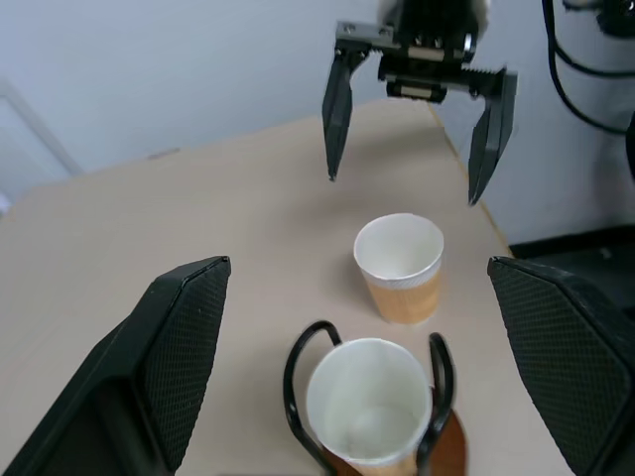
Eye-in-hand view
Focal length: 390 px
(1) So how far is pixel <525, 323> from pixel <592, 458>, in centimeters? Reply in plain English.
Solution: A straight line from pixel <525, 323> to pixel <592, 458> would be 2.9 centimeters long.
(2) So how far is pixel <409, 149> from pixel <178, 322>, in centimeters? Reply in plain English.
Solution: A straight line from pixel <409, 149> to pixel <178, 322> would be 49.4 centimeters long.
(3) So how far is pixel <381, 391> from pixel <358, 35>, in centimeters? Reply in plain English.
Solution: A straight line from pixel <381, 391> to pixel <358, 35> would be 23.4 centimeters long.
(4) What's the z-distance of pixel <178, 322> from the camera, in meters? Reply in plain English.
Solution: From where the picture was taken, pixel <178, 322> is about 0.069 meters away.
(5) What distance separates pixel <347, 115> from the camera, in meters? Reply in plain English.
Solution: Pixel <347, 115> is at a depth of 0.254 meters.
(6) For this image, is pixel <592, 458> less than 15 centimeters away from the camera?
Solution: yes
